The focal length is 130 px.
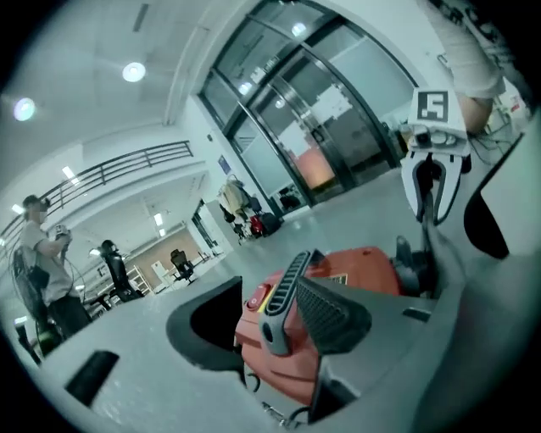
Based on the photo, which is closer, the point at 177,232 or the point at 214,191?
the point at 214,191

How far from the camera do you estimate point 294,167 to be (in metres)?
2.409

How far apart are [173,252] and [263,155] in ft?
11.239

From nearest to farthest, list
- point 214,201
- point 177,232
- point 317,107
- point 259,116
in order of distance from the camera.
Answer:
point 317,107 → point 259,116 → point 214,201 → point 177,232

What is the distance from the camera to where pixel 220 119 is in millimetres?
2886

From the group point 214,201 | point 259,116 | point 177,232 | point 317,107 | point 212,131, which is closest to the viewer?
point 317,107

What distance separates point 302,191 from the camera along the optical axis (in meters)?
2.505

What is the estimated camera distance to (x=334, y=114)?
158.1 cm

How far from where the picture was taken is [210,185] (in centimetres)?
378.1

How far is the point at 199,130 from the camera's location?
289.6 cm

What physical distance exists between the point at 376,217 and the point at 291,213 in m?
2.085

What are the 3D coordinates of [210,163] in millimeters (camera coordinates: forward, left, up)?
(3264, 1695, 1494)

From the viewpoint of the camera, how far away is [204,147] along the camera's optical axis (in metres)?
3.101

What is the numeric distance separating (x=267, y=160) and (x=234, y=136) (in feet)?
3.893

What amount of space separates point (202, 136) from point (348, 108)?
3.516 m

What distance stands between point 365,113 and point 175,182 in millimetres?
4327

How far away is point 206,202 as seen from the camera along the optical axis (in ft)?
14.765

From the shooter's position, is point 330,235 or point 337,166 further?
point 337,166

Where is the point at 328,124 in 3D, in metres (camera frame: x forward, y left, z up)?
(1.711, -0.952, 1.499)

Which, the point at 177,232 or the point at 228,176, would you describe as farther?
the point at 177,232

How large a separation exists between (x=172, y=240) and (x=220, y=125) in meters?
6.659

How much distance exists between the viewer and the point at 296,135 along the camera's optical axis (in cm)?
207.5

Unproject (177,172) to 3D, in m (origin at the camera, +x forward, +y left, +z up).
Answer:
(2.820, 2.447, 1.164)
